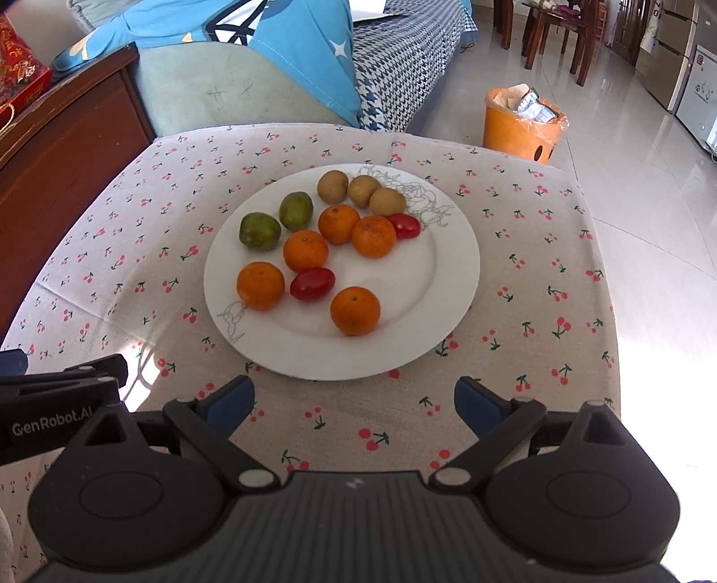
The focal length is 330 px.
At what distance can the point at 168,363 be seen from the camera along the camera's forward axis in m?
0.213

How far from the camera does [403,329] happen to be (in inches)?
8.02

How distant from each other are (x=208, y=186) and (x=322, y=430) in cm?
27.6

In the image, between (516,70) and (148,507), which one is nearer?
(148,507)

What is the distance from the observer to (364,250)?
0.230 meters

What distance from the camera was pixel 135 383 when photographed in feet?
0.669

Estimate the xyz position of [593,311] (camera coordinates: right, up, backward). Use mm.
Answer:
(183, -8, -206)

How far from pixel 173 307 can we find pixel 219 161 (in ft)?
0.658

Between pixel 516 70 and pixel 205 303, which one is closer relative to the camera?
pixel 205 303

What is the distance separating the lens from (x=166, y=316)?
234 mm

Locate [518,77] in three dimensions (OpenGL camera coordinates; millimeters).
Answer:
(869, 1176, -1305)

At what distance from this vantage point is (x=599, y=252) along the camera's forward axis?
233 millimetres

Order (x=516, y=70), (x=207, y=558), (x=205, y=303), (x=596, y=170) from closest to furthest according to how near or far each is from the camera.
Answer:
(x=207, y=558) → (x=205, y=303) → (x=596, y=170) → (x=516, y=70)

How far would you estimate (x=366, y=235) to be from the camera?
8.81 inches

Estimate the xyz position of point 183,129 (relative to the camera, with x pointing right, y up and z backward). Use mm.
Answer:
(-251, 254, -400)

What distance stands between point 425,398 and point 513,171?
252mm

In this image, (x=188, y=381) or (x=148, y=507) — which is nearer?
(x=148, y=507)

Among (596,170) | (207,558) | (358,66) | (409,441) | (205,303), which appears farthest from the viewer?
(596,170)

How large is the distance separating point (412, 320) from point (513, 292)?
0.272 ft

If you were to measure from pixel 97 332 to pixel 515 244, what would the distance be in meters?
0.362

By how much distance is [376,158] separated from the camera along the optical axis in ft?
1.050

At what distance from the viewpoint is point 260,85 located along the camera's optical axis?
12.63 inches

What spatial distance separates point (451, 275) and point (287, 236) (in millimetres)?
131
